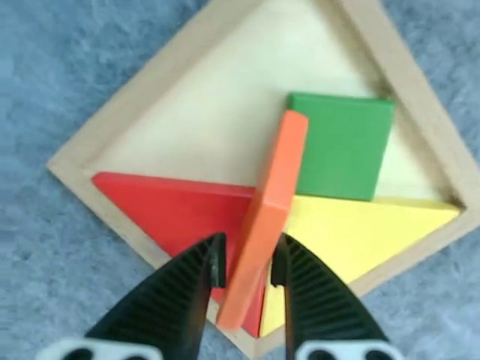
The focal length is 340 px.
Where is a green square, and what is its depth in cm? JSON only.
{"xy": [349, 127], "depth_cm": 11.4}
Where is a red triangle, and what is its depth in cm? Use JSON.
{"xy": [177, 211], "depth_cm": 12.6}
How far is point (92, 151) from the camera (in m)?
0.120
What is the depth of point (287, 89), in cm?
11.7
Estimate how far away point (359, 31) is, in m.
0.104
